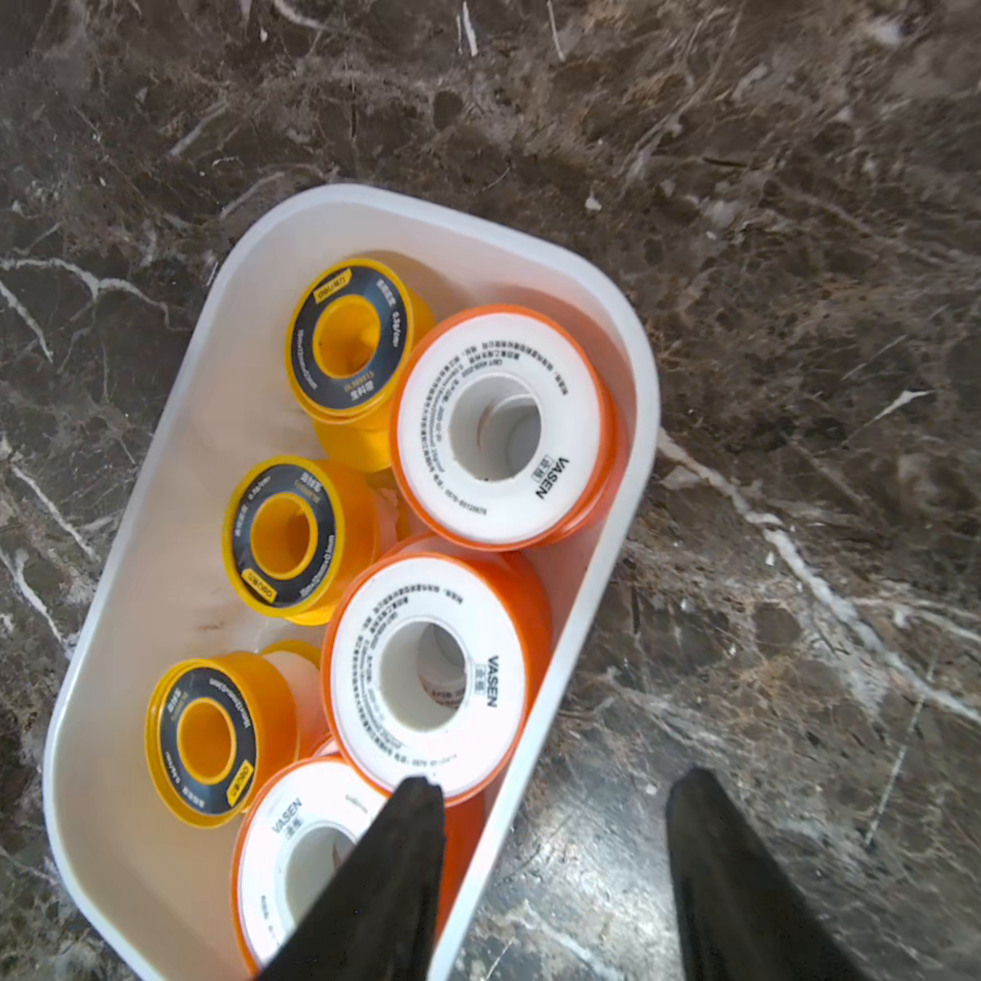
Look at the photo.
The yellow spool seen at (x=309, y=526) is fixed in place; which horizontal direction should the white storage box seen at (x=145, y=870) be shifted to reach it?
Right
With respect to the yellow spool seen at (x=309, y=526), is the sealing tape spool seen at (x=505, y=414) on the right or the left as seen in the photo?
Right
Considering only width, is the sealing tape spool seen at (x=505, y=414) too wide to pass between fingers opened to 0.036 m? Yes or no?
Yes
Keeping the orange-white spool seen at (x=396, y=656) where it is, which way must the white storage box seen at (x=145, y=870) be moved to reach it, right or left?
Right
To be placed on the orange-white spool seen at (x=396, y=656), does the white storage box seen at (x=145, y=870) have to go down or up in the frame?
Up
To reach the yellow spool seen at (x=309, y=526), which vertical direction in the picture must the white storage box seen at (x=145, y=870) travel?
Up
